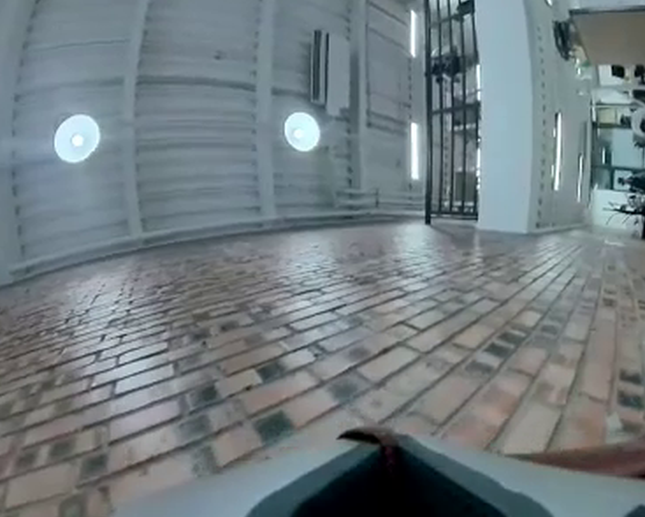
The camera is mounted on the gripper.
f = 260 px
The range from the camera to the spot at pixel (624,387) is 21 centimeters.
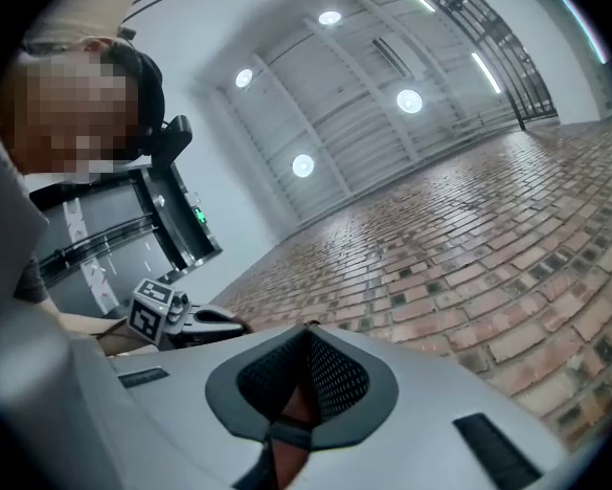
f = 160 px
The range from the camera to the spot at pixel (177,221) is 218 centimeters.
